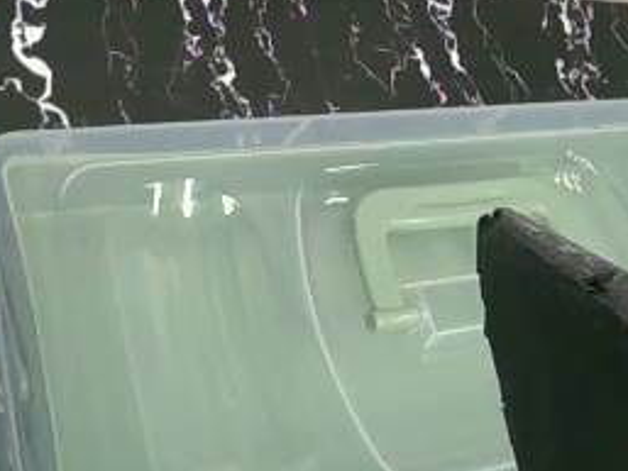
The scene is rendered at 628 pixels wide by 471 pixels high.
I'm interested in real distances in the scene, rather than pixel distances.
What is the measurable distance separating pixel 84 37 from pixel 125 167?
297 millimetres

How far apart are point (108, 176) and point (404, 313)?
0.128m

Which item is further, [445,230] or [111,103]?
[111,103]

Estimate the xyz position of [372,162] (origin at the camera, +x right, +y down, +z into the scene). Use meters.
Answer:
(0.024, -0.032, 0.413)

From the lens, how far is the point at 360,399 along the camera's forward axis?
0.365 metres

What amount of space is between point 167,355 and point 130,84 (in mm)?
325

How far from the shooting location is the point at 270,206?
38.6 centimetres

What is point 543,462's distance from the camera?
0.424 ft

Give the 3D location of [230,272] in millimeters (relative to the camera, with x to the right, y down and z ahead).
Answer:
(-33, 14, 381)

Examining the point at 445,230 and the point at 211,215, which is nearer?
the point at 211,215

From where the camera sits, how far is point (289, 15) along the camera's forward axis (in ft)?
2.380

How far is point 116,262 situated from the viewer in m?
0.363

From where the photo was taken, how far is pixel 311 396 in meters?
0.357

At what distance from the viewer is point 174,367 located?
357mm

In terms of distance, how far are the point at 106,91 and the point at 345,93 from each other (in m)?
0.185

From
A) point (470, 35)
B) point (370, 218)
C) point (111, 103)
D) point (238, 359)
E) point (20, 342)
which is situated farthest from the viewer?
point (470, 35)

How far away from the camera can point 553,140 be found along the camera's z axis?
46.5 cm

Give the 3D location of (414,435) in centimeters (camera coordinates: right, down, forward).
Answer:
(3.5, 7.2, 36.8)

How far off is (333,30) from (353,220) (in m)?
0.373

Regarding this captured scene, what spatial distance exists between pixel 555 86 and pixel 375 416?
51.6 cm

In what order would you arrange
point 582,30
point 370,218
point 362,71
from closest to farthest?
point 370,218
point 362,71
point 582,30

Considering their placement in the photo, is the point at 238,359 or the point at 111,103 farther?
the point at 111,103

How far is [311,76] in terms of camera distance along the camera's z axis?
707 millimetres
